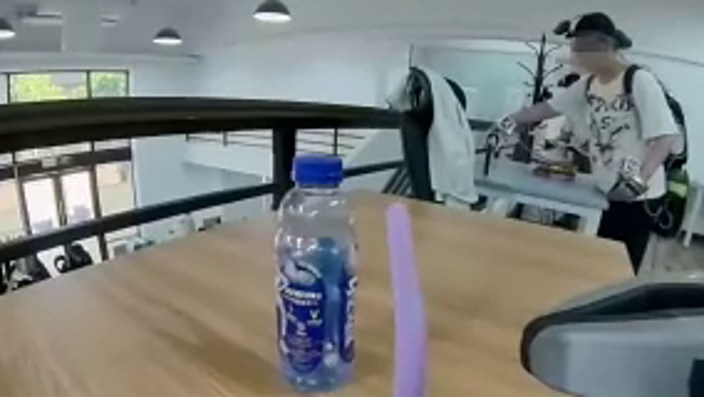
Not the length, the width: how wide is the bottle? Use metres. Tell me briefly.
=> Roughly 0.063 metres.
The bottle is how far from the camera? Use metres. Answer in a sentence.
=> The bottle sits about 0.290 metres away.
